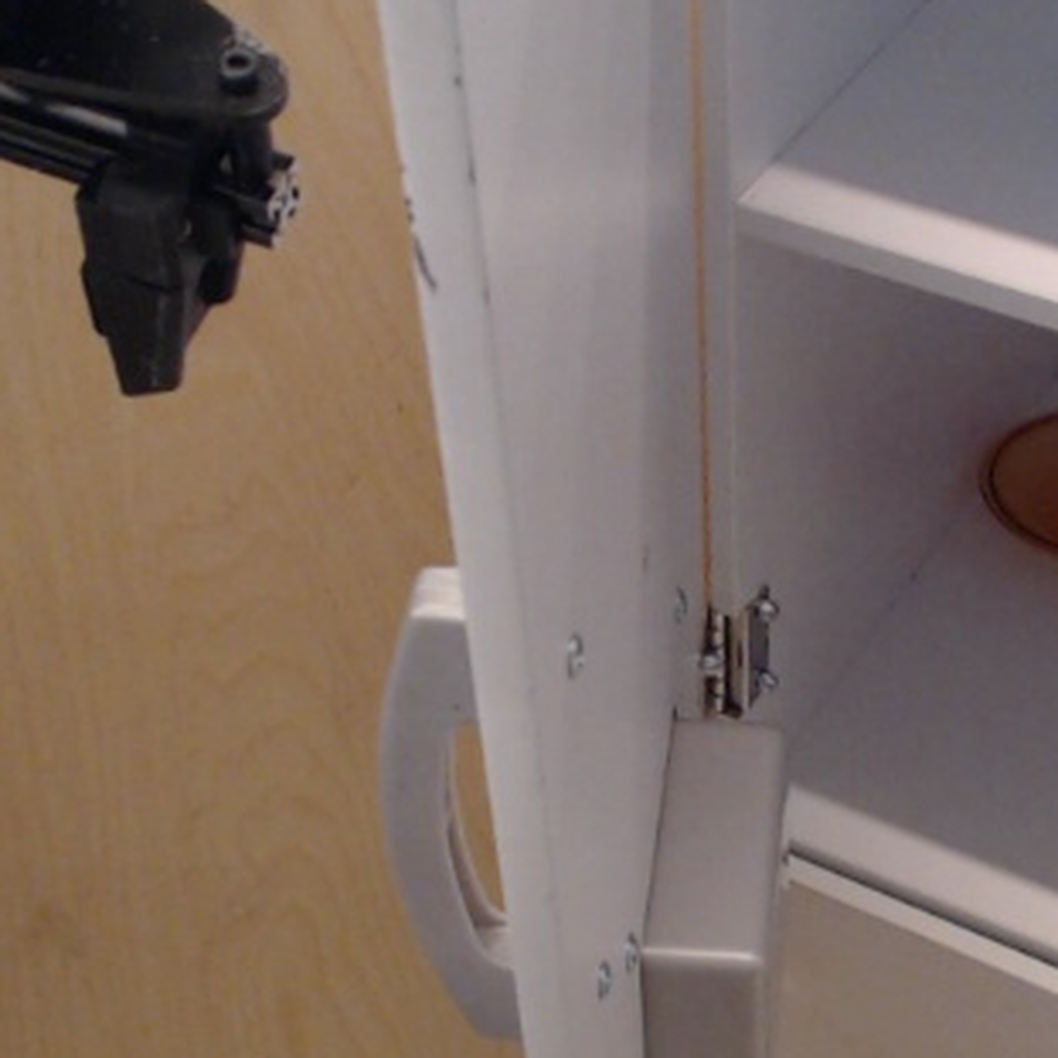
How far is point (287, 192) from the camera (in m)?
0.30
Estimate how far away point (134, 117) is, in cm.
28.9
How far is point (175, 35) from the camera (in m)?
0.28
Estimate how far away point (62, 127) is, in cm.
29.6
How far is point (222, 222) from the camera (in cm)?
29.9
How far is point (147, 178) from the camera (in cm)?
28.9
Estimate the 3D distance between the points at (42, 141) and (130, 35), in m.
0.03
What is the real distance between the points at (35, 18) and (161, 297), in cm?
4.2
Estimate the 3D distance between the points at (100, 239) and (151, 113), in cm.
2.0
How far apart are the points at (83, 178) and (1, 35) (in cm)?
2.7
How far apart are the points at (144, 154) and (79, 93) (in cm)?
1.4
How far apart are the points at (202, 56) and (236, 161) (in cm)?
1.5
